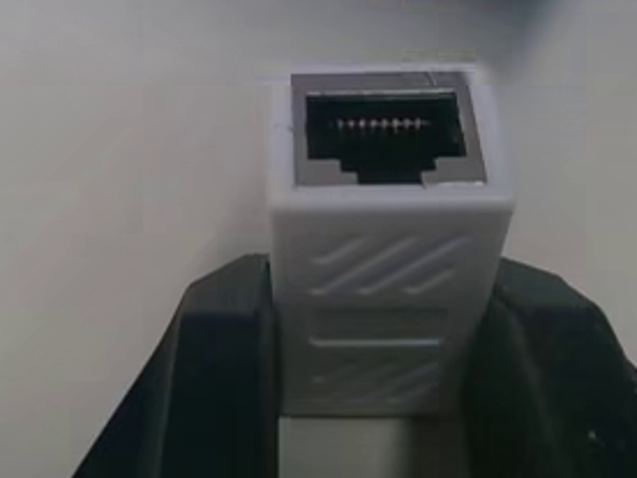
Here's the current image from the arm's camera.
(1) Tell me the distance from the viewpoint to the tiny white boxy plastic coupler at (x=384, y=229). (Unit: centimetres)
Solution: Looks like 7.6 cm.
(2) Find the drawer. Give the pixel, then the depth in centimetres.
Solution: No drawer in view, so I can't say.
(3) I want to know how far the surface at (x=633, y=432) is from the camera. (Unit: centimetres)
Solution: Maybe 6.7 cm.
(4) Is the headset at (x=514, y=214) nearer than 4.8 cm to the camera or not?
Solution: The camera can't see the headset from here.
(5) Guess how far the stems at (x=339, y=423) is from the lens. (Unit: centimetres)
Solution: I can't see the stems here.
